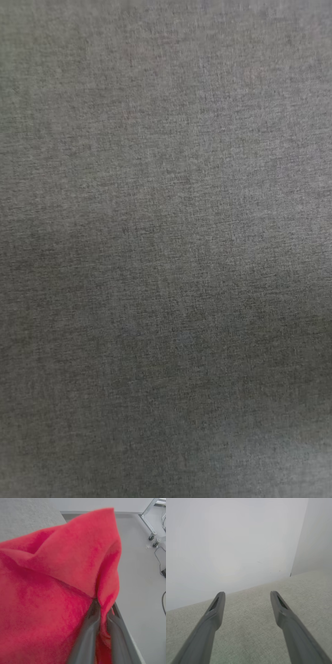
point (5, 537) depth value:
17.7 centimeters
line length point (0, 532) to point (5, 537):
1.2 centimeters
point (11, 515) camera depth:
20.6 centimeters
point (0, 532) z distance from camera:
18.0 centimeters
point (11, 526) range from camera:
19.2 centimeters
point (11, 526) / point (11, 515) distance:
3.1 centimeters
